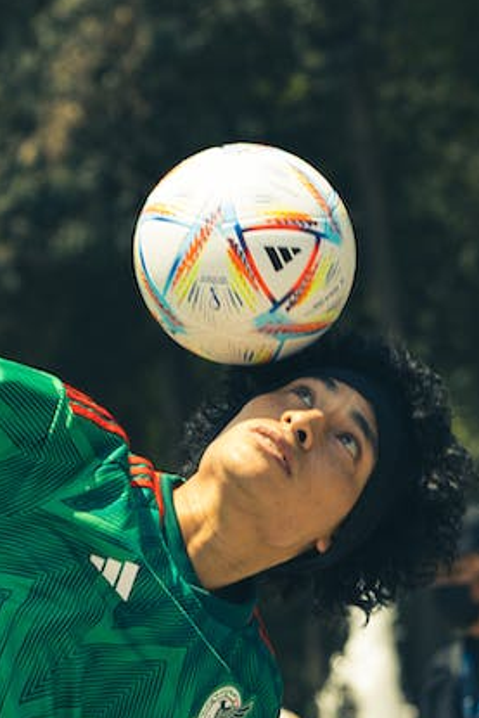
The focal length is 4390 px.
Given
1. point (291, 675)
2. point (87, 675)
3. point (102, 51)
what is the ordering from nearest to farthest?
point (87, 675) < point (102, 51) < point (291, 675)

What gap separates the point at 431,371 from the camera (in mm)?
8574

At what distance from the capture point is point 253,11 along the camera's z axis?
151 feet

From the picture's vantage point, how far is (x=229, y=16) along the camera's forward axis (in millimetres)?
46097

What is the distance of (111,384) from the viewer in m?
54.0

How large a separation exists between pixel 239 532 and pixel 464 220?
150ft

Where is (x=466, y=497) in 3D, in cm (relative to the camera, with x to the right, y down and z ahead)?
(45, 27, 868)

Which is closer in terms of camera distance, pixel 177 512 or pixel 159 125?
pixel 177 512

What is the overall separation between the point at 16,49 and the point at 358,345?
133 ft

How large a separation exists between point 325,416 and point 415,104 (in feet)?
148

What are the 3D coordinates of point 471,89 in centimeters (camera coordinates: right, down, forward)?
(272, -316, 5146)

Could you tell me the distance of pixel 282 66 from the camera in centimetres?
4844

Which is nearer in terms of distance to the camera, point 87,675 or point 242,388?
point 87,675

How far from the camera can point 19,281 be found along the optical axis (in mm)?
48170

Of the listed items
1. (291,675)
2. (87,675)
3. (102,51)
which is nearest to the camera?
(87,675)

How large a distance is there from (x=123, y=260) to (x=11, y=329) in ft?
9.51

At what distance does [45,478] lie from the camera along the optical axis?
6861 mm

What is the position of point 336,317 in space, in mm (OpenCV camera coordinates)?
(170, -73, 7728)

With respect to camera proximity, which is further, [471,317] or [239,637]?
[471,317]

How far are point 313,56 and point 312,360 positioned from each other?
39533mm

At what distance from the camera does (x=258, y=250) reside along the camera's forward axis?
754cm

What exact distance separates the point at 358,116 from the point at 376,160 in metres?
0.57

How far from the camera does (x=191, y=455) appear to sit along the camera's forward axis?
8.37 m
